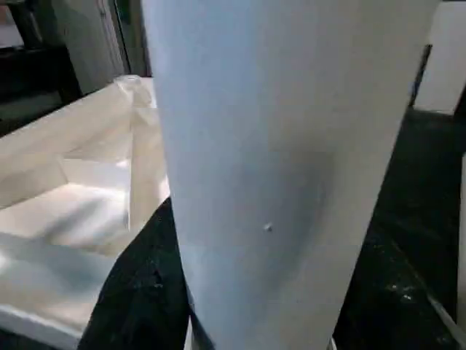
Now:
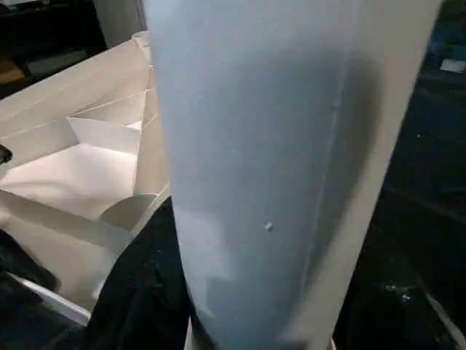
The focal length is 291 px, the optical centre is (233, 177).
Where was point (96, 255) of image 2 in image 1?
[79, 293]
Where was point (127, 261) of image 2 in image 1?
on the gripper
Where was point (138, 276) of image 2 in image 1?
on the gripper
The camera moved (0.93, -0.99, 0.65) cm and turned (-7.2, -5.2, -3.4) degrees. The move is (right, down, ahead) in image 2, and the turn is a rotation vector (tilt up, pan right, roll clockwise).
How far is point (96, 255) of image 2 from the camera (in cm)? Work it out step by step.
In image 1: (79, 293)
Lens distortion: small
Without the rotation = (79, 293) rotated by (7.2, 5.2, 3.4) degrees = (111, 241)
Disparity in x = 111 - 96 = 15 px
Pixels from centre = 111 - 233 = -122 px
Depth = (focal length * move right - pixels from centre * move ahead) / disparity = (291 * 0.93 - (-122) * 0.65) / 15 = (270.63 - (-79.3)) / 15 = 349.93 / 15 = 23.3 cm
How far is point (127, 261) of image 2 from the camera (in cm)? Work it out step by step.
In image 1: it moves with the camera, so can't triangulate
Depth ≈ 6.8 cm
